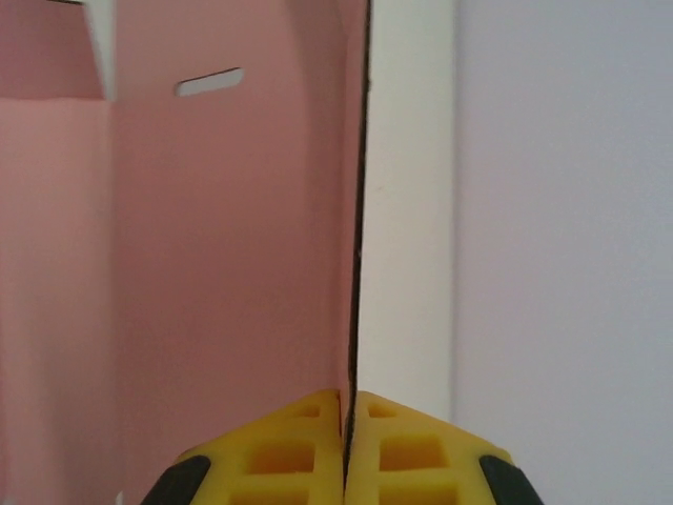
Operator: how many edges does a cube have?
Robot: a cube has twelve edges.
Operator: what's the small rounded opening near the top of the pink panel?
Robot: it looks like a slot cut through the panel, like a handle hole.
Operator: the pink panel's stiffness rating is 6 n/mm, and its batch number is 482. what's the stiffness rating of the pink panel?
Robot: the pink panel's stiffness rating is 6 n/mm.
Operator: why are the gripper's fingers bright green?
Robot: they're not green, they're yellow
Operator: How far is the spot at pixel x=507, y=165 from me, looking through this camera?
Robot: approximately 463 mm
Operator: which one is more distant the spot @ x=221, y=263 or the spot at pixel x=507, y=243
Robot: the spot at pixel x=507, y=243
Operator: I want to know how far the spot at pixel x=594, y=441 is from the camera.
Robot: approximately 462 mm
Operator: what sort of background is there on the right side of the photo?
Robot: it's a plain, pale greyish-lavender surface next to a white strip.
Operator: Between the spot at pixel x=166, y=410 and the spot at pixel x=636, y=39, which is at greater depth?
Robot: the spot at pixel x=636, y=39
